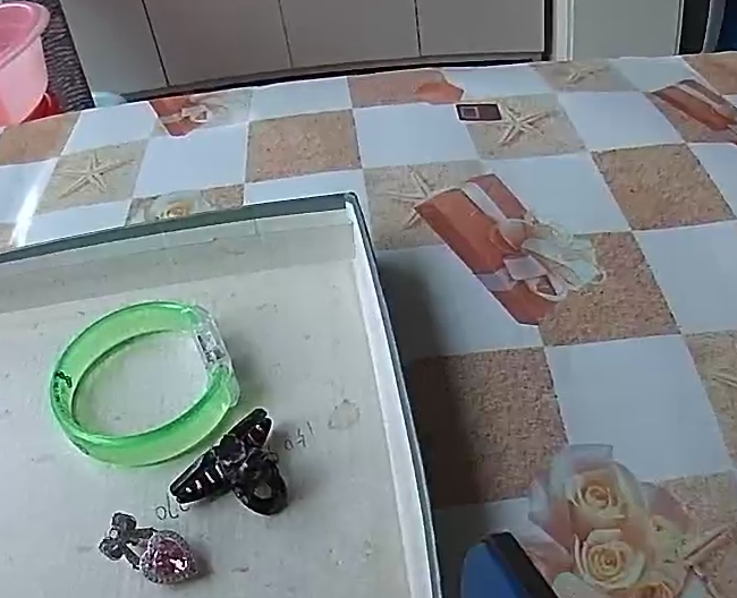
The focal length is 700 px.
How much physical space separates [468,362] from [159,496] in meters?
0.13

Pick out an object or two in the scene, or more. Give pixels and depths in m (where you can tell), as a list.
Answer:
- tabletop [684,288]: 0.294 m
- green bangle [142,395]
- shallow tray [412,424]

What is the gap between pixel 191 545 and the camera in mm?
216

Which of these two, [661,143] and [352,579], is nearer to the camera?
[352,579]

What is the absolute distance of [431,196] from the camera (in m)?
0.35

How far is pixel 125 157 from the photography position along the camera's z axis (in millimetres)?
400

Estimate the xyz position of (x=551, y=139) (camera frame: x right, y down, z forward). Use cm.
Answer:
(10.6, -9.0, 38.1)

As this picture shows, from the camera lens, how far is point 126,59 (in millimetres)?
1463

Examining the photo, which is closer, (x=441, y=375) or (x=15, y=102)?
(x=441, y=375)

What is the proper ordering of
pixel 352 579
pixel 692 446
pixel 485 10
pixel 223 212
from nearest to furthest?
pixel 352 579
pixel 692 446
pixel 223 212
pixel 485 10

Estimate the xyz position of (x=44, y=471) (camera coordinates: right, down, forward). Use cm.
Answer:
(-12.1, 6.5, 23.7)

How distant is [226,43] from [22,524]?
1420 millimetres

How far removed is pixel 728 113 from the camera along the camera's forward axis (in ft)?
1.30

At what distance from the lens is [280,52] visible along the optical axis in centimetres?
149.3

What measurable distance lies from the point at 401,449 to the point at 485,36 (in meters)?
1.44

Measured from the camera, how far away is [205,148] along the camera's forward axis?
398mm

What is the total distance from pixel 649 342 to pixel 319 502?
150 mm

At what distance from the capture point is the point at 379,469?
0.777ft
